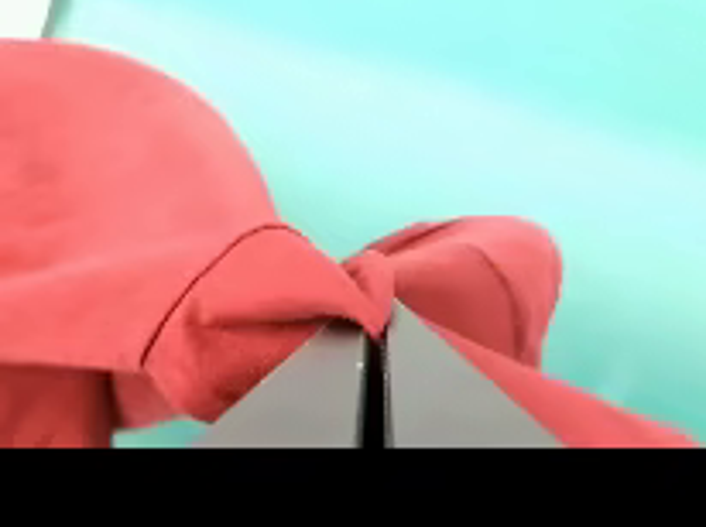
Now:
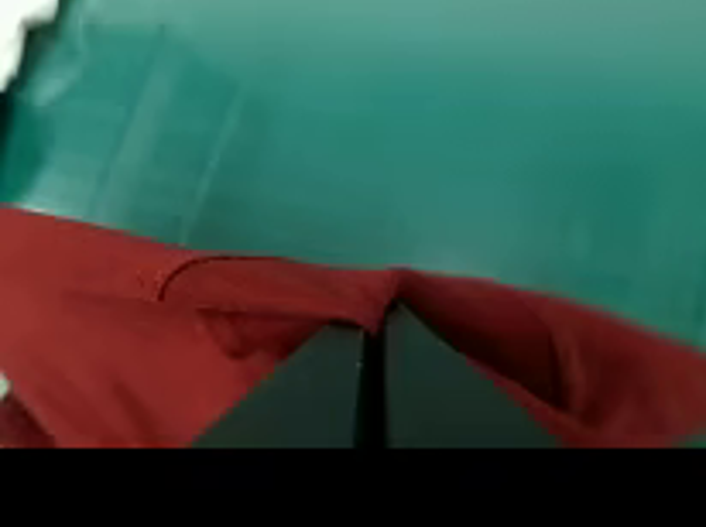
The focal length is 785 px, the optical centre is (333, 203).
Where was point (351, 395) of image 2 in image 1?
on the gripper
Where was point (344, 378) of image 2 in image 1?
on the gripper
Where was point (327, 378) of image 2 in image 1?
on the gripper
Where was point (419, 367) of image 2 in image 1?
on the gripper
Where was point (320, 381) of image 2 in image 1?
on the gripper
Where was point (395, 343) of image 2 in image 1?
on the gripper
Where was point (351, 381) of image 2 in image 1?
on the gripper
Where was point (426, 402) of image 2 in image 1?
on the gripper
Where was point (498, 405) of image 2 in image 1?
on the gripper
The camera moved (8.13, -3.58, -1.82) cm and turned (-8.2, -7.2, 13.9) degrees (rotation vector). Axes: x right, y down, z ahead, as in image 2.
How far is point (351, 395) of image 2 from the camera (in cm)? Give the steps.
In image 1: it moves with the camera, so can't triangulate
Estimated depth: about 12.0 cm
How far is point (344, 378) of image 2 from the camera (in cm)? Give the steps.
In image 1: it moves with the camera, so can't triangulate
Estimated depth: about 12.6 cm
